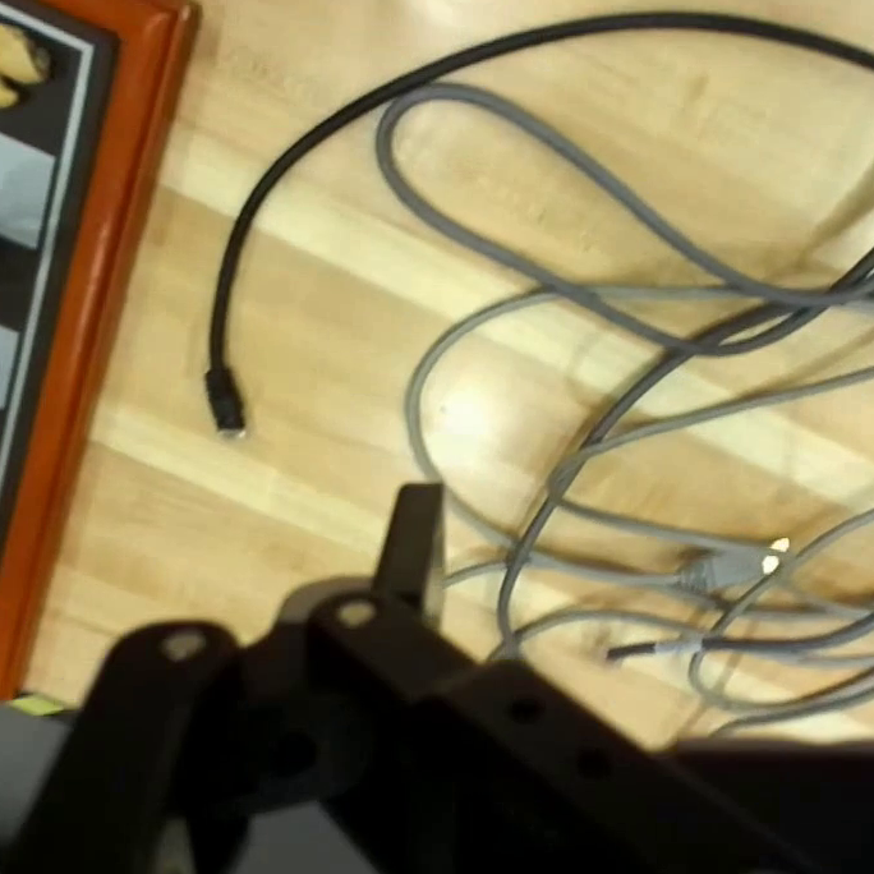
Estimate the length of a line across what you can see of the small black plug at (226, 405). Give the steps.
Physical size ≈ 3.2 cm
Edges: (217, 365), (234, 436)
Size in pixels = sqrt((234 - 217)^2 + (436 - 365)^2) = 73 px
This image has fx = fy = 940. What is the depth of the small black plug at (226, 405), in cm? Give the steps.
Depth = focal length * physical size / size in pixels = 940 * 3.2 / 73 = 41.2 cm
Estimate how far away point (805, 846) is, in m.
0.077
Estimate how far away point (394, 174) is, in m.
0.363
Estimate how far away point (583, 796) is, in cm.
7.8
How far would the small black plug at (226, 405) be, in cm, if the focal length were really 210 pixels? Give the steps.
Depth = focal length * physical size / size in pixels = 210 * 3.2 / 73 = 9.2 cm
